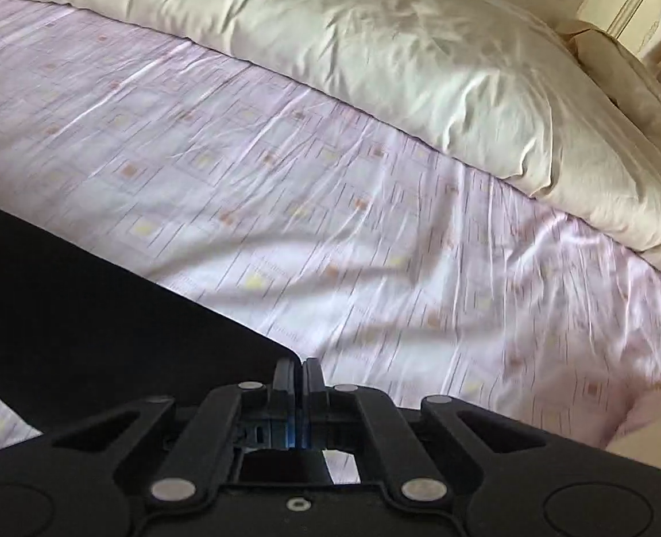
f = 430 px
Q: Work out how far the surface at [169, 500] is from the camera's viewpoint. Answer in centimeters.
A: 5.2 cm
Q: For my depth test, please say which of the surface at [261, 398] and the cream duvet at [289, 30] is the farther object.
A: The cream duvet at [289, 30]
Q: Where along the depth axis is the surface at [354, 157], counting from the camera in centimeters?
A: 45.0 cm
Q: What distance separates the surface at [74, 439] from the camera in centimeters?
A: 6.8 cm
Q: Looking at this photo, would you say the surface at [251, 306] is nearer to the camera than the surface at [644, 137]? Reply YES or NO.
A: YES
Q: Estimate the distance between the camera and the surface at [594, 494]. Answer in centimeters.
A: 5.1 cm
